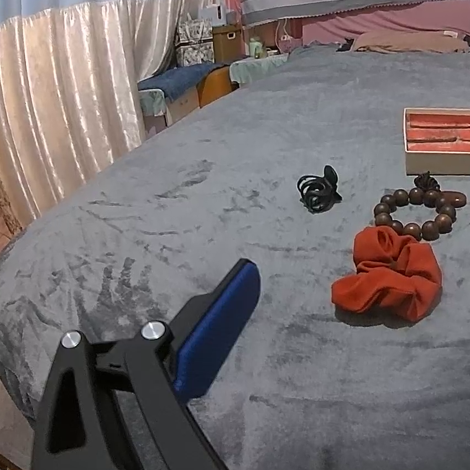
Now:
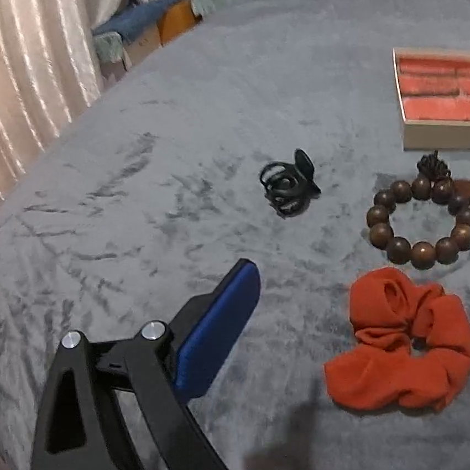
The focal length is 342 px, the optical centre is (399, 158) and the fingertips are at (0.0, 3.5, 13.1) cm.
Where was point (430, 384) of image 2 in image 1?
[402, 286]
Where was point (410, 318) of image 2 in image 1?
[394, 256]
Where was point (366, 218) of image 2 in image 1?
[373, 212]
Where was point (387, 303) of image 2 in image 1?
[379, 244]
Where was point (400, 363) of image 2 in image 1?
[382, 275]
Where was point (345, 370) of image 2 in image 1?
[345, 282]
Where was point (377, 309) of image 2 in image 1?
[372, 247]
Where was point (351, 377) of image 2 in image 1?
[348, 286]
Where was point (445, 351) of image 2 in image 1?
[417, 278]
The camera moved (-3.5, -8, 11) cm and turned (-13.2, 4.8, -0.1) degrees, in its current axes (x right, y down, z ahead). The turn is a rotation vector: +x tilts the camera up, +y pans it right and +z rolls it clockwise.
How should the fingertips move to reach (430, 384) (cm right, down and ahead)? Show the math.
In image 1: (402, 286)
Lens distortion: too large to triangulate
Estimated depth ≈ 14.9 cm
Right of the camera ≈ 1.6 cm
Down from the camera ≈ 11.8 cm
Offset = (right, down, depth) − fingertips = (1.6, 11.8, 14.9) − (0.0, 3.5, 13.1) = (1.6, 8.3, 1.8) cm
If I closed now, would that point be between the fingertips? no
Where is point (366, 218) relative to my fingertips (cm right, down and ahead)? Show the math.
In image 1: (373, 212)
Lens distortion: small
With the camera's turn undone = (373, 212) rotated by (13.2, -4.8, 0.1) degrees = (344, 133)
Disparity in y = 133 − 218 = -85 px
Pixels from centre = 133 − 158 = -25 px
Depth = (focal length × move down − pixels from centre × move ahead) ÷ disparity = (342 × (-8) − (-25) × 11) ÷ (-85) = (-2736 − (-275)) ÷ (-85) = -2461 ÷ (-85) = 29.0 cm
Right of the camera = (x − centre x) × depth ÷ focal length = (366 − 399) × 29.0 ÷ 342 = -2.8 cm
Down from the camera = (y − centre y) × depth ÷ focal length = (218 − 158) × 29.0 ÷ 342 = 5.1 cm
Offset = (right, down, depth) − fingertips = (-2.8, 5.1, 29.0) − (0.0, 3.5, 13.1) = (-2.8, 1.6, 15.9) cm
If I closed now, would that point be between the fingertips? no
